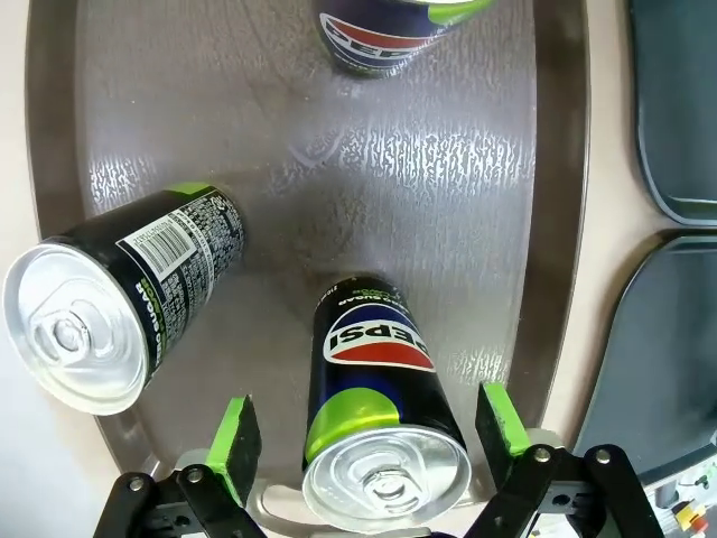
The spot at pixel (409, 19) vs the spot at pixel (653, 250), which is nearer the lens?
spot at pixel (409, 19)
Guess how far the spot at pixel (686, 262) is from the lens. Use cm.
22.6
Work out how far the spot at pixel (185, 111) is from the spot at pixel (409, 19). Use cm.
14.2
Please compute the straight-line distance between the spot at pixel (514, 197) and the spot at pixel (686, 262). Use cm.
16.0
